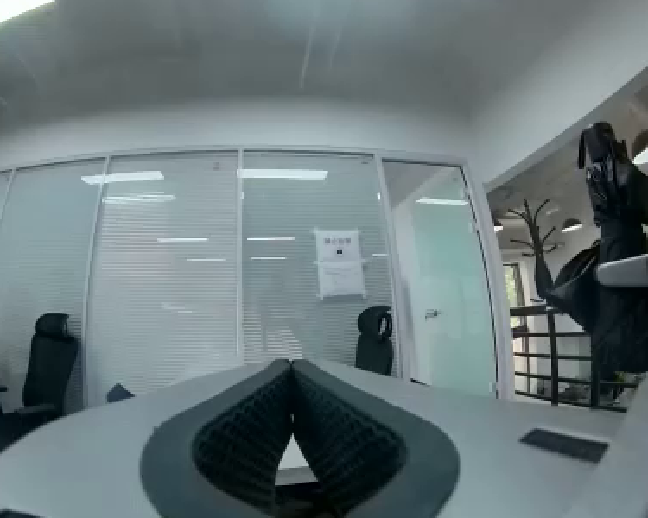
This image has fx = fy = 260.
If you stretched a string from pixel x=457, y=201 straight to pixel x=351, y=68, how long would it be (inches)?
About 62.4 inches.

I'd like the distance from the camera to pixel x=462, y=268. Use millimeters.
About 2180 millimeters.

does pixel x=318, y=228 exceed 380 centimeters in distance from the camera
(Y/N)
N.

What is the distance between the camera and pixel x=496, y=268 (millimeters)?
About 2090 millimeters.

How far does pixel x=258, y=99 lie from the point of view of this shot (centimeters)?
About 186.5 centimeters.

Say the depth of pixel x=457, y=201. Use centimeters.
About 226.6 centimeters.

